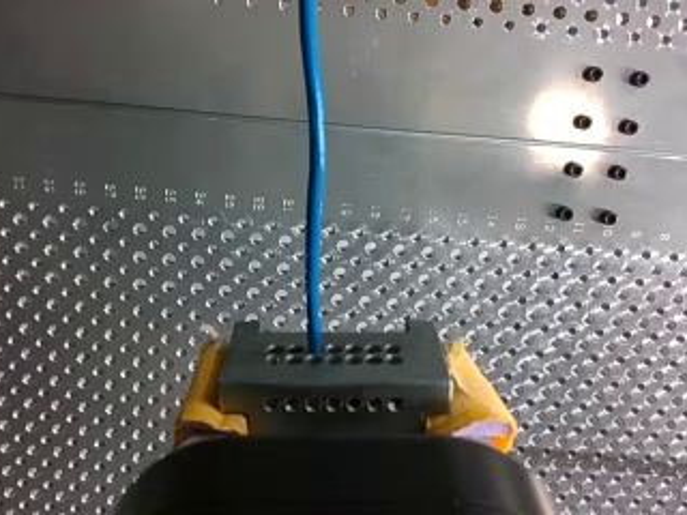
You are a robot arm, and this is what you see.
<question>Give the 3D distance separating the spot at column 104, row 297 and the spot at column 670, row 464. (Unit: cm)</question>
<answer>44.7 centimeters</answer>
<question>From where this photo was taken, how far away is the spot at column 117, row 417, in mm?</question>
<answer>478 millimeters</answer>
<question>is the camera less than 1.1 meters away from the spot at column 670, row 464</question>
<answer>Yes</answer>
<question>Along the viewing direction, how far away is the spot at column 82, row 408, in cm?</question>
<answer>47.7 centimeters</answer>
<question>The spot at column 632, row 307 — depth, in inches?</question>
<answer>18.5 inches</answer>
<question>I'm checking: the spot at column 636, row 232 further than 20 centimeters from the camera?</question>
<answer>Yes</answer>
